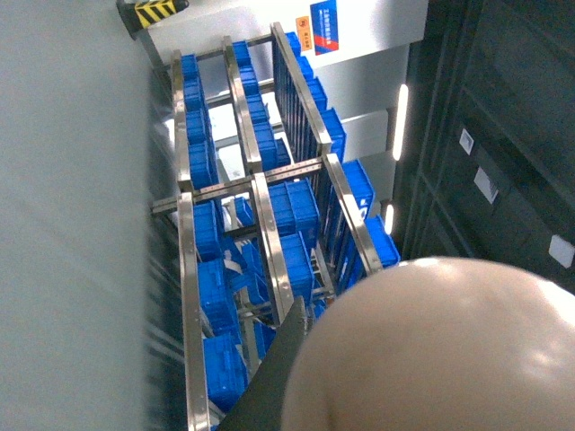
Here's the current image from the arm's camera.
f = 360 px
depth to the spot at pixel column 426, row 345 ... 7 centimetres
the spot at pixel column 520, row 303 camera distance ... 7 centimetres
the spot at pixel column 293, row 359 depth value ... 9 centimetres
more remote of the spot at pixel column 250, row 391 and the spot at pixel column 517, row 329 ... the spot at pixel column 250, row 391
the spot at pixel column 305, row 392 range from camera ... 7 centimetres
